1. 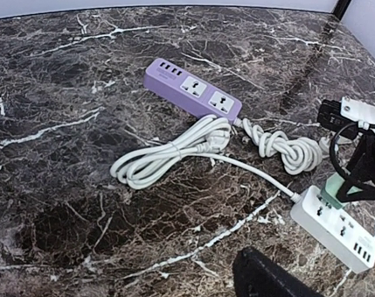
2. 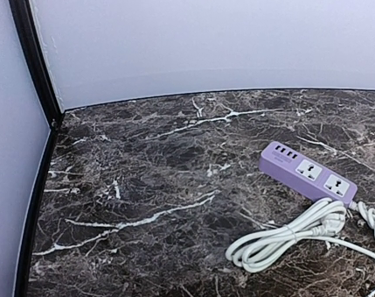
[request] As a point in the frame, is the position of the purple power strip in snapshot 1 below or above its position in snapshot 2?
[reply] Above
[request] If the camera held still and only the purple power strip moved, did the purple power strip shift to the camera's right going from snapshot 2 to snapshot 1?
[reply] No
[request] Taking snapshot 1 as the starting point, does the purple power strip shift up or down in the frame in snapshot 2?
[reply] Down
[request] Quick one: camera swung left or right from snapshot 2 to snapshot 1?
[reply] Right
